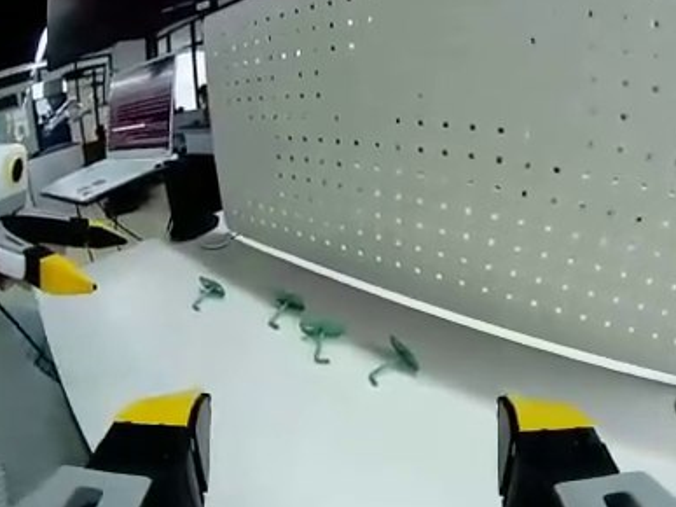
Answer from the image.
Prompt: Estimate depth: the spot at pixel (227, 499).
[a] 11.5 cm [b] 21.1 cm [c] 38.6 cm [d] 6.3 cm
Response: [b] 21.1 cm

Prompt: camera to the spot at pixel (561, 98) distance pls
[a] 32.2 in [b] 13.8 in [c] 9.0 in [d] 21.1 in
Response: [c] 9.0 in

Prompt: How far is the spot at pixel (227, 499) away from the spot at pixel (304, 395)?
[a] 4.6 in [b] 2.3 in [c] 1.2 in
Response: [a] 4.6 in

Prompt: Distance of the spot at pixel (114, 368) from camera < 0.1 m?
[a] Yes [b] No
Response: [b] No

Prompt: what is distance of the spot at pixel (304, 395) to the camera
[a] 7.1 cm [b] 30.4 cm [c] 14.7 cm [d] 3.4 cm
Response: [b] 30.4 cm

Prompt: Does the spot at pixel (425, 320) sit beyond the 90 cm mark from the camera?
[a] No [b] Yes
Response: [a] No

